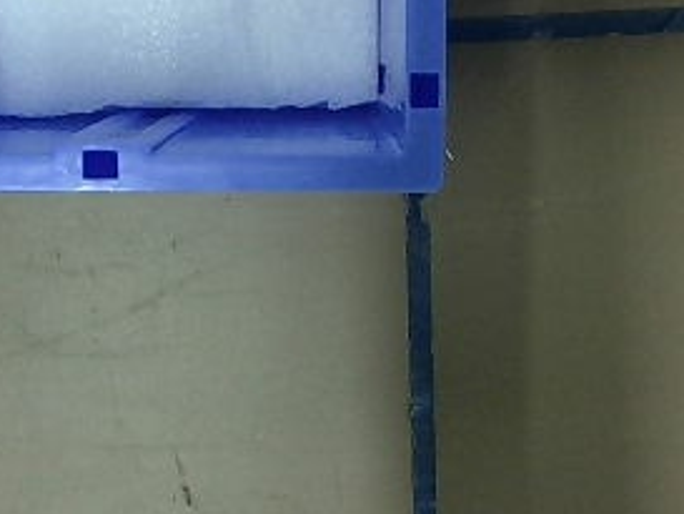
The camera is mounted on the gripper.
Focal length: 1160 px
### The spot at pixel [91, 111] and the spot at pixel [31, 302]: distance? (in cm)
About 9.2 cm apart.

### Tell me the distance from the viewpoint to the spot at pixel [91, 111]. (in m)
Around 0.445 m.

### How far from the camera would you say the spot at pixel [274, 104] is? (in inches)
17.4 in.

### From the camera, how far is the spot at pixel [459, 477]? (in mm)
That's 504 mm.

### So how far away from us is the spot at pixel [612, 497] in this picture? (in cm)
It's roughly 50.8 cm from the lens.

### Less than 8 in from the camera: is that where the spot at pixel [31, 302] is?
No

